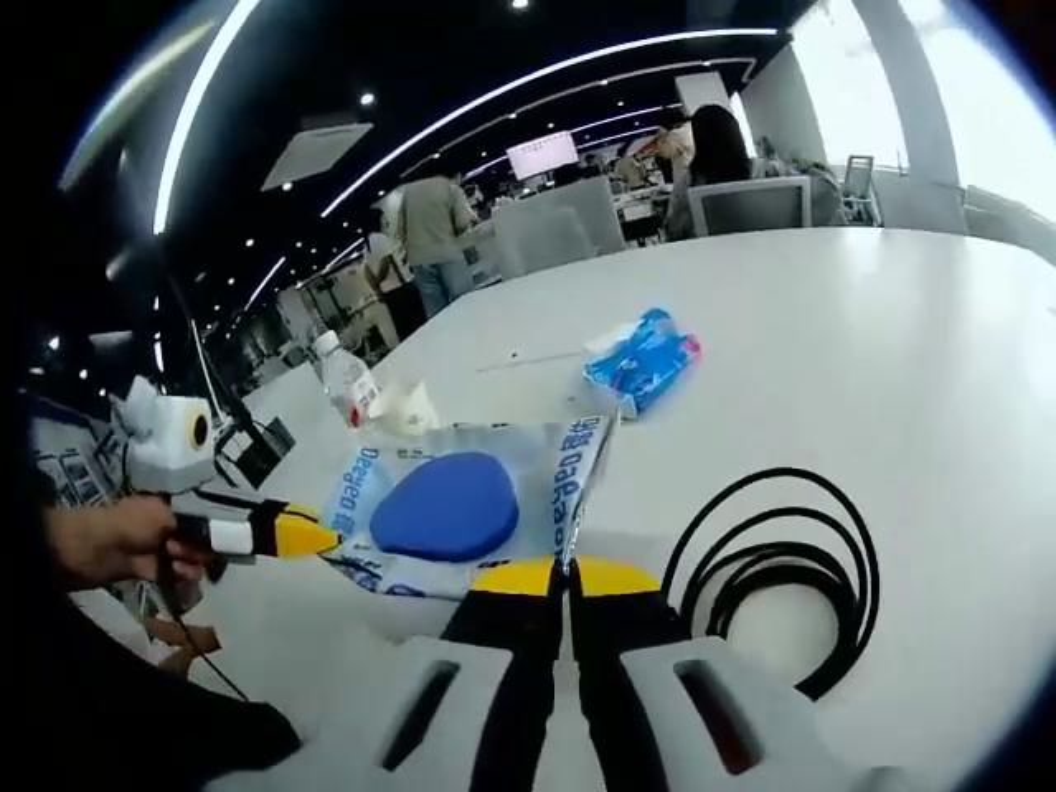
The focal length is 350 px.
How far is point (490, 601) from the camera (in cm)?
8.1
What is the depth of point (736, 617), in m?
0.15
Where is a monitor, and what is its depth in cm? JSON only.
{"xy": [540, 155], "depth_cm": 301.7}
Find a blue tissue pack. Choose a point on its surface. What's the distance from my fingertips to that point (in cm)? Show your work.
Where the fingertips would meet: at (587, 545), depth ≈ 12.8 cm
Blue tissue pack: at (636, 372), depth ≈ 34.1 cm
Forward = object depth - fingertip depth = 34.1 - 12.8 = 21.3 cm
Right of the fingertips ≈ 6.5 cm
Down from the fingertips ≈ -8.6 cm
Straight-line distance = √(forward² + right² + down²) = √(21.3² + 6.5² + (-8.6)²) = 23.9 cm
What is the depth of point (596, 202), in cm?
107.5
